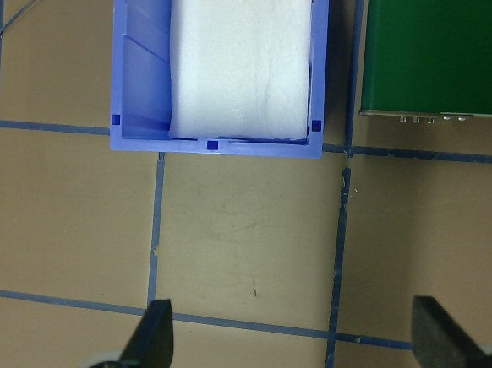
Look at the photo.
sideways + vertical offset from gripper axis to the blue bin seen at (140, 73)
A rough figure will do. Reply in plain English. Centering the claw on the blue bin seen at (140, 73) means moving it 14 cm left and 13 cm up.
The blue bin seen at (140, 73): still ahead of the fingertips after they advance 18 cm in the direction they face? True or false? true
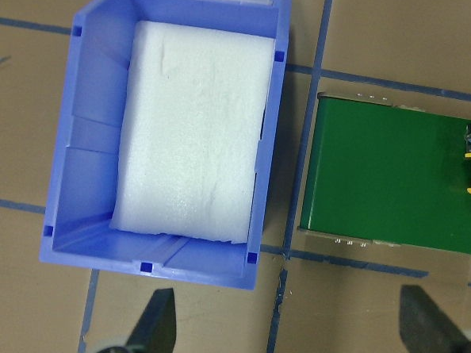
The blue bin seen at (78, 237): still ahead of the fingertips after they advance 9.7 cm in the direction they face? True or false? true
